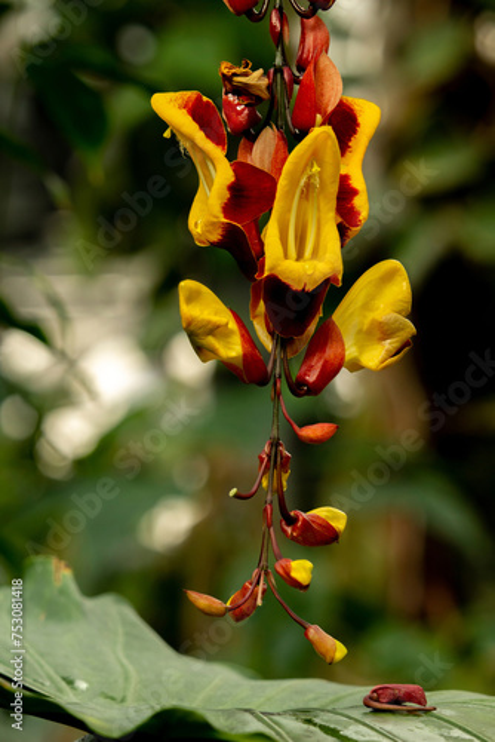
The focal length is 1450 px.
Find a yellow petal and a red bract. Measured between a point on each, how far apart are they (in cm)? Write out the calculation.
Yellow petal: pixel (307, 215), depth ≈ 34.0 cm
Red bract: pixel (317, 94), depth ≈ 34.0 cm
Difference across the image ≈ 2.9 cm
Depth difference = 34.0 - 34.0 = 0.0 cm
Total distance = √(difference across the image² + depth difference²) = √(2.9² + 0.0²) = 2.9 cm
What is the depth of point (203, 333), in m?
0.34
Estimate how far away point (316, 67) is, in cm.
34.0
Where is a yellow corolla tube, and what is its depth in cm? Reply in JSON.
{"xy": [217, 178], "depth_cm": 33.3}
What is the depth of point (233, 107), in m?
0.34
